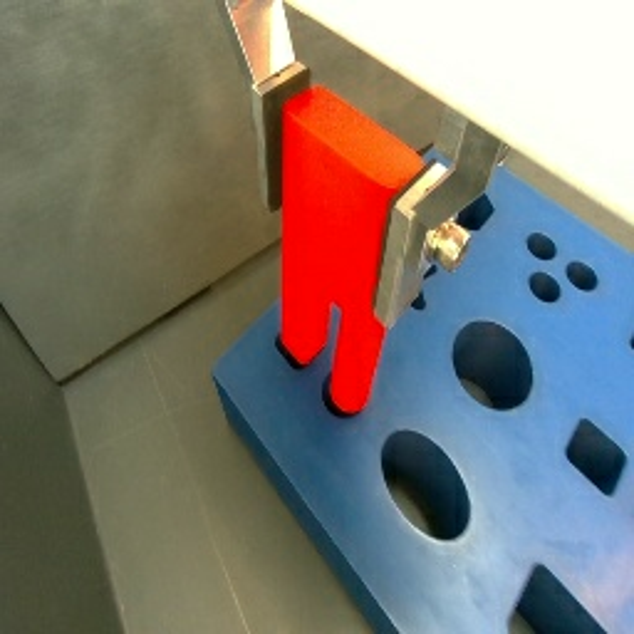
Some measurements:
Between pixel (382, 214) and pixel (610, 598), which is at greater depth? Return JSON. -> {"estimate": "pixel (610, 598)"}
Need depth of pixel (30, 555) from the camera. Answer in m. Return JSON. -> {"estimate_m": 0.172}
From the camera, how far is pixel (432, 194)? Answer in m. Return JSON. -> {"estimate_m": 0.107}
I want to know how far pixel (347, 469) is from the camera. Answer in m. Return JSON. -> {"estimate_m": 0.185}
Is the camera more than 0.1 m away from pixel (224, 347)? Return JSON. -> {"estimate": true}
